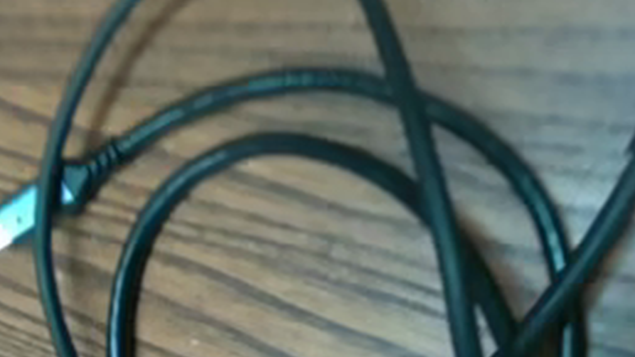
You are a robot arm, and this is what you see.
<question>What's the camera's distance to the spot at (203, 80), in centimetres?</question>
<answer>18 centimetres.</answer>
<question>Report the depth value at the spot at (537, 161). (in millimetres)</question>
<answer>143 millimetres.</answer>
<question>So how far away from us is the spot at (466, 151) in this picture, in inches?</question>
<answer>6 inches.</answer>
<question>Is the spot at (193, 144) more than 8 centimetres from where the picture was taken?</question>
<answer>Yes.</answer>
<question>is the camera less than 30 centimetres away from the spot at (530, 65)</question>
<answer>Yes.</answer>
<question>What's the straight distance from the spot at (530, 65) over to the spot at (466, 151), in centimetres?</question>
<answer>2 centimetres.</answer>
